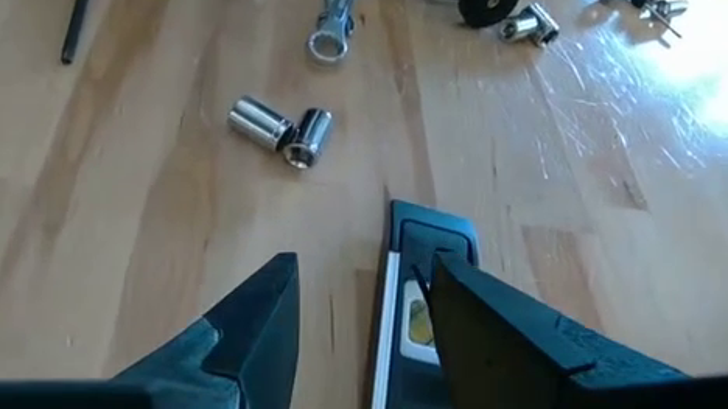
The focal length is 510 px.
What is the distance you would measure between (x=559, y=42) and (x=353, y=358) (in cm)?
28.3

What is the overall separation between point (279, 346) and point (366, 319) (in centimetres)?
13.0

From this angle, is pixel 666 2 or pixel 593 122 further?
pixel 666 2

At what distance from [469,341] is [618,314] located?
19.2cm

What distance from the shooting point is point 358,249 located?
22.2 centimetres

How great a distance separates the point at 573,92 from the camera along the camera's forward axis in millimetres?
337

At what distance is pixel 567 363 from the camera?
63mm

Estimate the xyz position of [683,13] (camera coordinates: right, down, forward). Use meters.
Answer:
(0.268, -0.162, 0.441)

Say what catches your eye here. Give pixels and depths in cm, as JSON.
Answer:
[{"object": "black-and-silver bar", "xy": [413, 356], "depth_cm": 18.7}]

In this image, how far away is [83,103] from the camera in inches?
8.60

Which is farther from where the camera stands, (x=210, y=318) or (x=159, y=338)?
(x=159, y=338)

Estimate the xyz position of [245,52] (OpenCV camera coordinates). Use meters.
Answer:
(-0.065, -0.083, 0.267)

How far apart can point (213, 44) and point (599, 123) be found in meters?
0.239

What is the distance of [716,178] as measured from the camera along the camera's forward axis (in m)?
0.331

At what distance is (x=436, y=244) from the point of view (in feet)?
0.717

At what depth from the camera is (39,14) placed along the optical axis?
23.9 cm

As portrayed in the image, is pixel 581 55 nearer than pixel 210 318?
No

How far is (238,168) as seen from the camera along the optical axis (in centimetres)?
22.5
